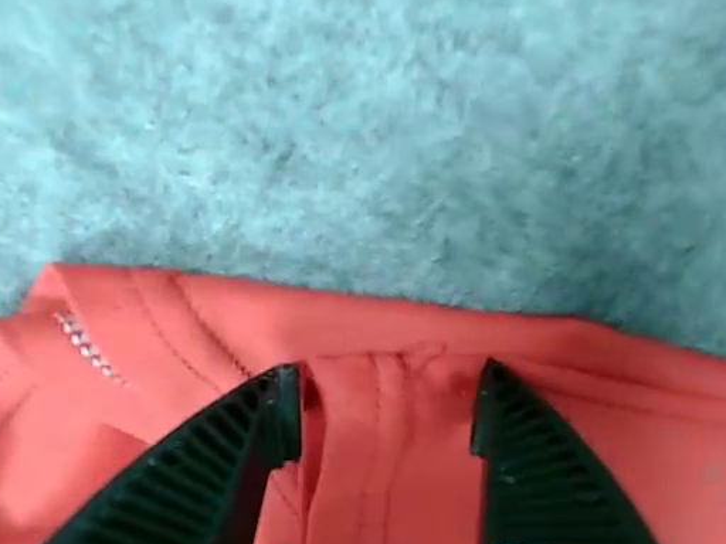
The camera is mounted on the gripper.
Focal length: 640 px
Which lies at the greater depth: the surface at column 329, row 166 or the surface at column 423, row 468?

surface at column 423, row 468

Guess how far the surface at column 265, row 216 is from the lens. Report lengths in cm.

11.4

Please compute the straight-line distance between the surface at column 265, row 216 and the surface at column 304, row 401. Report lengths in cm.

3.7

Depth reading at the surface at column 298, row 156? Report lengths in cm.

10.9

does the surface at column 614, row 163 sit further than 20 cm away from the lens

No

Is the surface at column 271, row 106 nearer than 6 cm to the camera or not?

No

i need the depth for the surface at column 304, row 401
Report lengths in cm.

12.5

